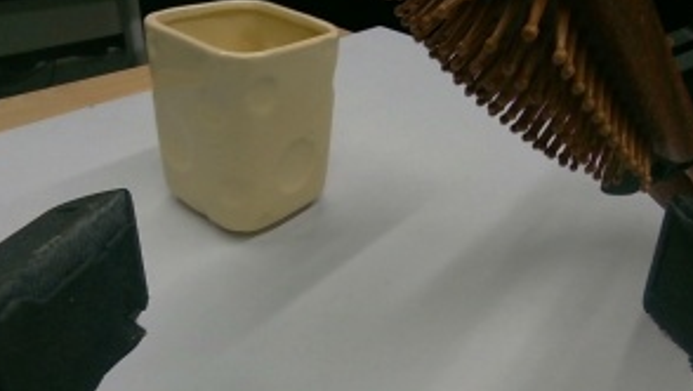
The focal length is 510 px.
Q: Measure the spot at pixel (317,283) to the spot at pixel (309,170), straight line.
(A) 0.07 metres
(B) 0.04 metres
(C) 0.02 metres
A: (A) 0.07 metres
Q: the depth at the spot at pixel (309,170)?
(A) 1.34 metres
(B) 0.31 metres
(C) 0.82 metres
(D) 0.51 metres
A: (B) 0.31 metres
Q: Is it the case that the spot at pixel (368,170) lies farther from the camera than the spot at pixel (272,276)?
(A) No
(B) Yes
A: (B) Yes
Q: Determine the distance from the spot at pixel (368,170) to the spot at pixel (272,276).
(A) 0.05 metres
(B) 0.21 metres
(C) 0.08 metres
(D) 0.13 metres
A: (D) 0.13 metres
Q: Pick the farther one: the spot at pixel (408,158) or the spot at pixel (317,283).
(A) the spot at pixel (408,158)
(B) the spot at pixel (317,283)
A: (A) the spot at pixel (408,158)
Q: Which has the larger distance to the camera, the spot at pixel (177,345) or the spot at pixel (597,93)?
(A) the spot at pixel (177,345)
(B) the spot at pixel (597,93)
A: (A) the spot at pixel (177,345)
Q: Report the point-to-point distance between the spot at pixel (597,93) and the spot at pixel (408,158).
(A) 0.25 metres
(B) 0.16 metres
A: (A) 0.25 metres
